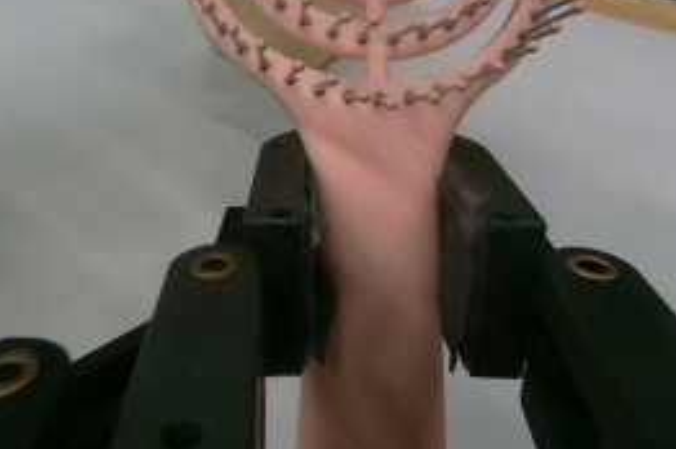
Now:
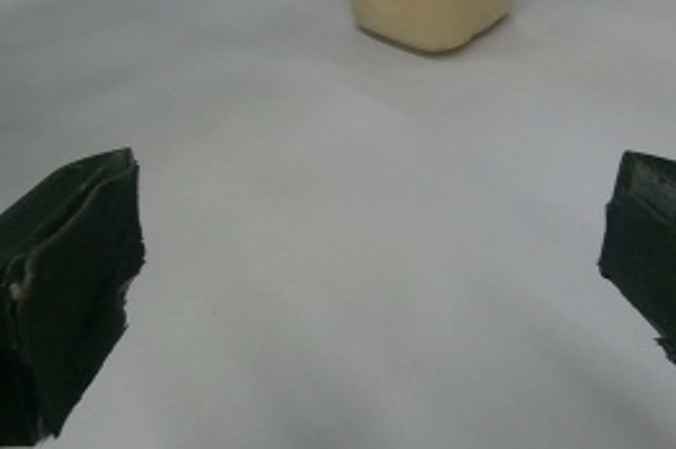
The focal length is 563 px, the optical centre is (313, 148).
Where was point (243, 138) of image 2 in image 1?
[93, 180]
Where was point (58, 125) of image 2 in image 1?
out of view
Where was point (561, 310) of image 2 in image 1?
hidden
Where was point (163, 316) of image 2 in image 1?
hidden
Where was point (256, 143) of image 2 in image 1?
[108, 185]
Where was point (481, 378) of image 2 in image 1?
hidden
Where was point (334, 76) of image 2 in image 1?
[189, 104]
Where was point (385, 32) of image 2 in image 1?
hidden
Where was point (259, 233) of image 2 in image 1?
[115, 290]
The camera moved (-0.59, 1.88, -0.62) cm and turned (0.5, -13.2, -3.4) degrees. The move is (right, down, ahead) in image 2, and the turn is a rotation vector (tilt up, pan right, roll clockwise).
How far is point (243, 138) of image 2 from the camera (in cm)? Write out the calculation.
Match in image 1: (93, 180)
Lens distortion: small
With the camera's turn undone = (93, 180) rotated by (-0.5, 13.2, 3.4) degrees = (231, 174)
Disparity in y = 174 − 138 = 36 px
Pixels from centre = 174 − 148 = 26 px
Depth = (focal length × move down − pixels from centre × move ahead) / disparity = (563 × 1.88 − 26 × (-0.62)) / 36 = (1058.44 − (-16.12)) / 36 = 1074.56 / 36 = 29.8 cm
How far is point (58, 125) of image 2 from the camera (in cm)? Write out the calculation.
Match in image 1: out of view, so can't triangulate
Depth ≈ 32.4 cm
